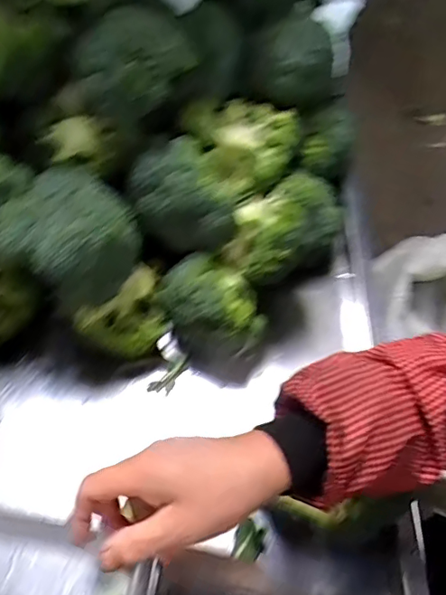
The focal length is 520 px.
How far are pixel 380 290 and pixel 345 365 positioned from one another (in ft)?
2.076

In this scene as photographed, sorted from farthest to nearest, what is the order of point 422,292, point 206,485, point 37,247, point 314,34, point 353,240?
point 422,292
point 353,240
point 314,34
point 37,247
point 206,485

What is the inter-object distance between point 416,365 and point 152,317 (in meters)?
0.308

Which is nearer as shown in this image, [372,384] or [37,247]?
[372,384]

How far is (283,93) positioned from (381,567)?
0.565 m

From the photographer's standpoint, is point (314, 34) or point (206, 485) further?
point (314, 34)

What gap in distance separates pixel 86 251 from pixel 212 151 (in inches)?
8.42

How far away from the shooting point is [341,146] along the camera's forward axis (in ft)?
2.243

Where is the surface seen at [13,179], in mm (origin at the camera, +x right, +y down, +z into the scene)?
(-193, -108, 474)

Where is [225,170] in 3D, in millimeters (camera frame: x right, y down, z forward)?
(2, -148, 610)

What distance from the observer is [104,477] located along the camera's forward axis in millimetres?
324

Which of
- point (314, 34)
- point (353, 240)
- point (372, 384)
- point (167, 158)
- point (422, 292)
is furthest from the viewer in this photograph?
point (422, 292)

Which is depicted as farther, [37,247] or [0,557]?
[37,247]

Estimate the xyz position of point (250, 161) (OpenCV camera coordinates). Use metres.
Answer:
(0.031, -0.156, 0.599)

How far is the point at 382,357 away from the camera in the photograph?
369 mm

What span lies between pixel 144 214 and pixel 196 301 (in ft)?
0.350

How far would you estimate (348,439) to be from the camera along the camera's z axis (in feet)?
1.069

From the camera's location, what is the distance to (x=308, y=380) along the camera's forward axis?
1.139 feet

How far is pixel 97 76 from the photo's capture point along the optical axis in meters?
0.511

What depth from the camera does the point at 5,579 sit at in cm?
38.0

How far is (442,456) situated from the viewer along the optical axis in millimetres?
349

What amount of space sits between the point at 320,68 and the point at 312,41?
4.9 cm

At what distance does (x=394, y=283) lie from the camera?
3.180 feet
